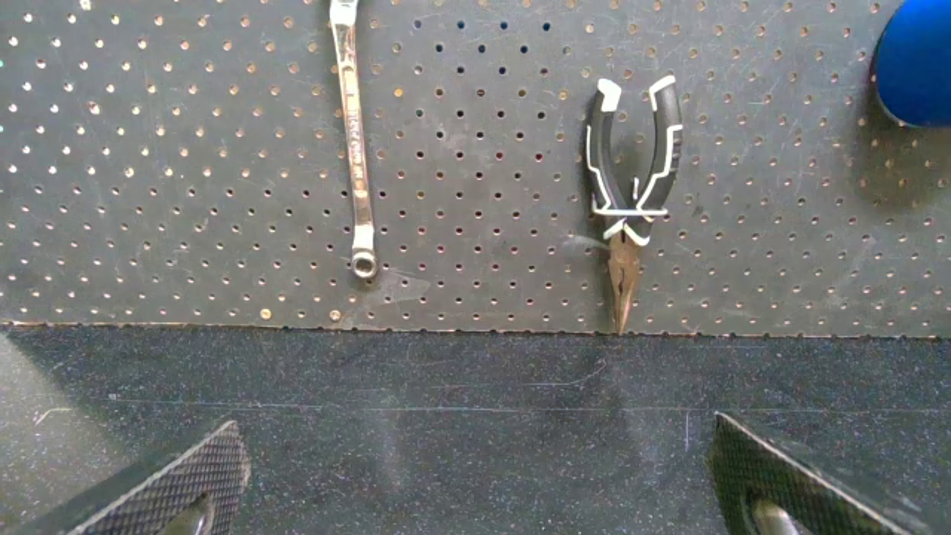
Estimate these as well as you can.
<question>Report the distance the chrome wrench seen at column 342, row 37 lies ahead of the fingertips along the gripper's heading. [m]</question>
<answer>0.236 meters</answer>
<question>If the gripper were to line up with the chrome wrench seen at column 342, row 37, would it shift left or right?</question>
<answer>Left</answer>
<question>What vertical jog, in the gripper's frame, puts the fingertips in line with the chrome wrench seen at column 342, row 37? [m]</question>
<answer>0.070 meters up</answer>
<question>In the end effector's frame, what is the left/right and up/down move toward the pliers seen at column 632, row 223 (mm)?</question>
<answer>89 millimeters right and 33 millimeters down</answer>
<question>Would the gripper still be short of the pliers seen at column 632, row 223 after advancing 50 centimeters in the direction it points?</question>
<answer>No</answer>
